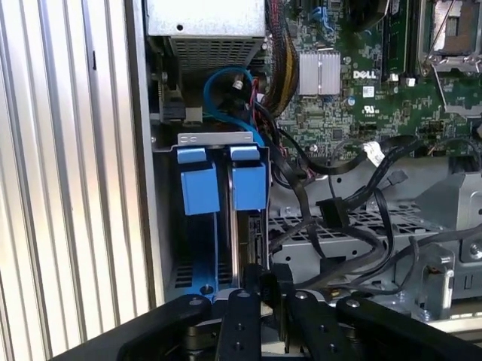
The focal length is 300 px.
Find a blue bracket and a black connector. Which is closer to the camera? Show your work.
Blue bracket: pixel (248, 178), depth ≈ 18.0 cm
Black connector: pixel (334, 208), depth ≈ 15.3 cm
Depths: 15.3 < 18.0
Closer to the camera: black connector
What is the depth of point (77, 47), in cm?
29.5
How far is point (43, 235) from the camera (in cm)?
31.9
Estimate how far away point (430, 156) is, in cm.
34.3
